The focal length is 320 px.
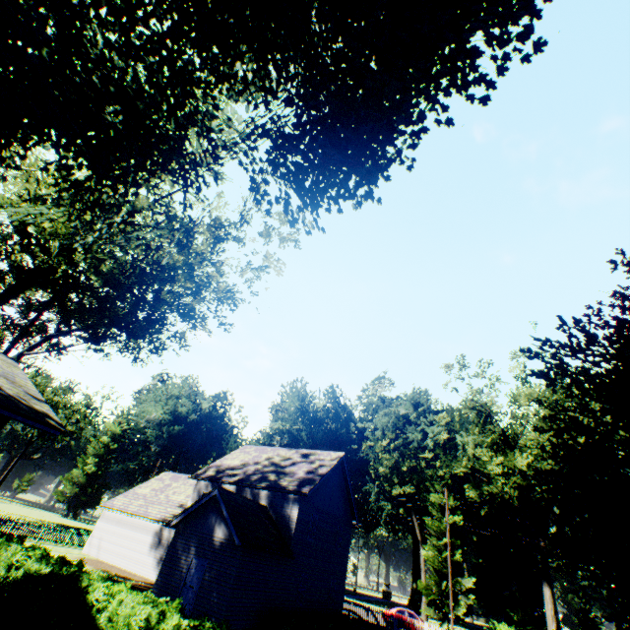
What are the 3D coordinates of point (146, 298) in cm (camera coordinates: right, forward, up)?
(-1184, 2209, 114)

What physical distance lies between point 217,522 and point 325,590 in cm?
1174

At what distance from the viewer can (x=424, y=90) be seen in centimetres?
635

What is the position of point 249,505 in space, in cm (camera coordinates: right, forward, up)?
(-424, 2042, -1235)

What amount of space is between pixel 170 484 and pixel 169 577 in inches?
638

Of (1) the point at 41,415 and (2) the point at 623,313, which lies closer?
(2) the point at 623,313

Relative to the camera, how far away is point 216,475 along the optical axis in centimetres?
2623

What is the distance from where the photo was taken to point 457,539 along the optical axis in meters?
45.7

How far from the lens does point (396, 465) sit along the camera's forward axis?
180 feet

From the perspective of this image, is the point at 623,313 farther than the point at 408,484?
No

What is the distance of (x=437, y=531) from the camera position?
45.8m

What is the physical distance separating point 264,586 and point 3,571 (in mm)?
12607

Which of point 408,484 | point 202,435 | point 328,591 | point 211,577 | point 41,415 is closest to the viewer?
point 41,415

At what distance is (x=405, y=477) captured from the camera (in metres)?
52.8

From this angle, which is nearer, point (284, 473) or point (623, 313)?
point (623, 313)

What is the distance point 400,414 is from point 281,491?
152 feet

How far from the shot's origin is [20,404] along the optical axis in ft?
21.3

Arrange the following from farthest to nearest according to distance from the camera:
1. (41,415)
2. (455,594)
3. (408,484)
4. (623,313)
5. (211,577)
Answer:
1. (408,484)
2. (455,594)
3. (211,577)
4. (41,415)
5. (623,313)

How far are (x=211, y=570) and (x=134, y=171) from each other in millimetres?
19608

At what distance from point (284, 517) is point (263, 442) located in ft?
136

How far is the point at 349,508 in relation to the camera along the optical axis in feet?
94.3

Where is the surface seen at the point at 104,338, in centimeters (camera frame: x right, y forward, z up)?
(-1630, 2444, -179)

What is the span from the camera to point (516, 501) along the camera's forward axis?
24.9 meters
